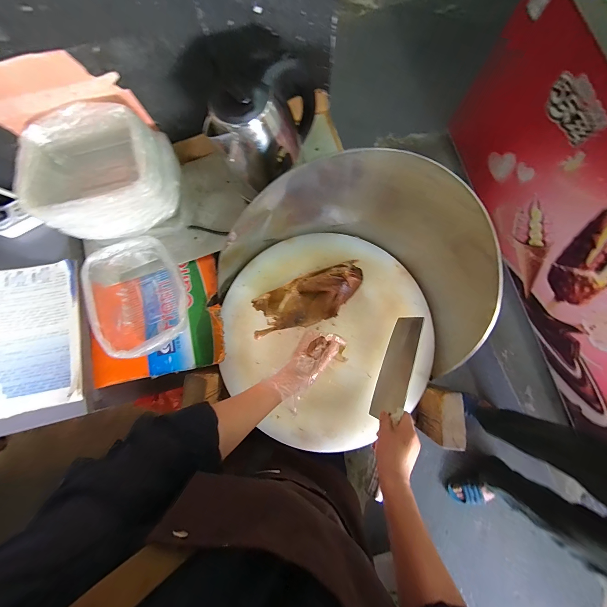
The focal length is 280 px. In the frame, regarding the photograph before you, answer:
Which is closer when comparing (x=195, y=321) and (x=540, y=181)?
(x=195, y=321)

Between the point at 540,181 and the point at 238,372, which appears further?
the point at 540,181

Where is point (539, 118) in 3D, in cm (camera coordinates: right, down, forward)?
(84.6, -66.4, 100.1)

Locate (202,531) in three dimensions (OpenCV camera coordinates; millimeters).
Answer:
(-79, 176, 219)

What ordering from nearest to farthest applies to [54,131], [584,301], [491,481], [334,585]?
[334,585] < [54,131] < [584,301] < [491,481]

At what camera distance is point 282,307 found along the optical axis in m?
0.62

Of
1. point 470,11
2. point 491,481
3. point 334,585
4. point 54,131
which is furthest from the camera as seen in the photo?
point 470,11

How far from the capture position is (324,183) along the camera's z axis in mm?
468

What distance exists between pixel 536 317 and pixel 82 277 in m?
1.65

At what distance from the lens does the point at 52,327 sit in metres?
0.58

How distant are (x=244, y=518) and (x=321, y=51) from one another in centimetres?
73.9

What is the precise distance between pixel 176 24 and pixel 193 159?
10.23 inches

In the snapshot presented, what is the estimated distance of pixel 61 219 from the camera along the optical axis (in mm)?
481

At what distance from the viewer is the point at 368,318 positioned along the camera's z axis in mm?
633

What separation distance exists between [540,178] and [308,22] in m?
1.06

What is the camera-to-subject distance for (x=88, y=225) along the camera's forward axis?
1.673ft

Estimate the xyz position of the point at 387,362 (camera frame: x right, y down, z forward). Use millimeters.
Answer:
(170, 118, 569)

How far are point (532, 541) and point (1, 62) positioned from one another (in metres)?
2.23

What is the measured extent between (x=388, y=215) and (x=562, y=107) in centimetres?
89.3

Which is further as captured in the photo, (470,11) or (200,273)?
(470,11)

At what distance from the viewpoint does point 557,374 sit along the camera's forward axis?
4.105ft

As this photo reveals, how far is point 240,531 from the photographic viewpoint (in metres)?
0.22

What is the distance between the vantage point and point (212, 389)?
0.59 metres
